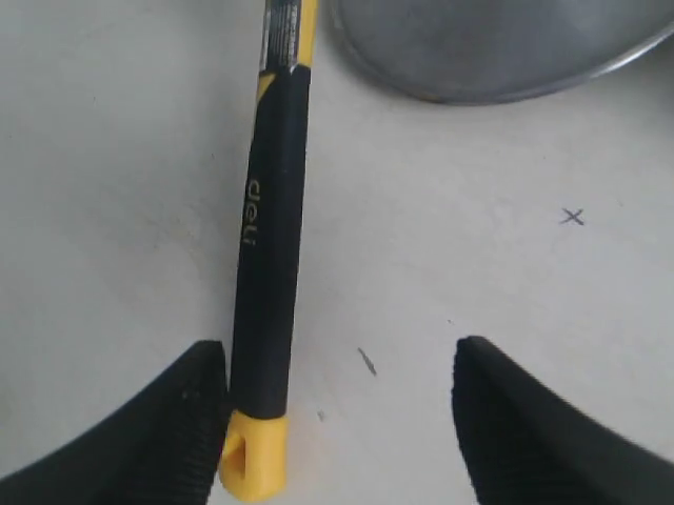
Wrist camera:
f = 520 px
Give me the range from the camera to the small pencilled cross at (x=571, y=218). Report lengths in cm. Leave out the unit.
21.2
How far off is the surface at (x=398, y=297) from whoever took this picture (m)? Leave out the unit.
0.238
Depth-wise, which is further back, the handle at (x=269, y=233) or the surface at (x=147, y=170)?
surface at (x=147, y=170)
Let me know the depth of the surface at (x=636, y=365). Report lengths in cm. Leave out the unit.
18.6
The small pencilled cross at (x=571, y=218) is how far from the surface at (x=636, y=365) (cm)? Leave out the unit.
6.0
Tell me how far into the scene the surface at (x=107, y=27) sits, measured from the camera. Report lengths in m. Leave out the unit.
0.441
